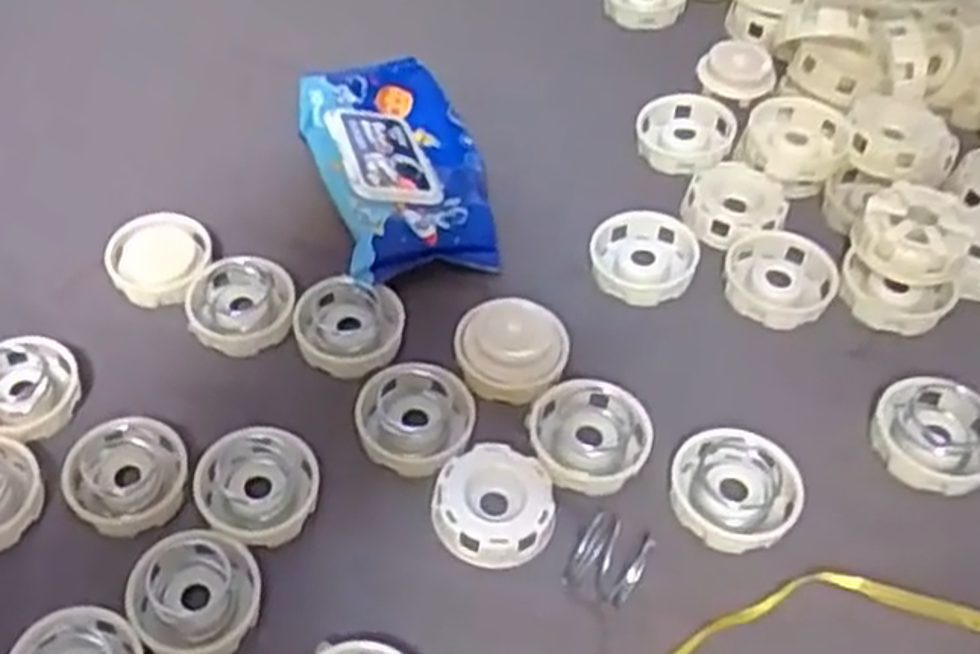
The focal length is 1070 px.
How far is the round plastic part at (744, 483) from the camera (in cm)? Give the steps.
Endpoints: (669, 490), (804, 490)
Physical span ~ 6.6 cm
Span in pixels = 804 - 669 = 135 px
Distance = focal length * physical span / span in pixels = 1070 * 6.6 / 135 = 52.3 cm
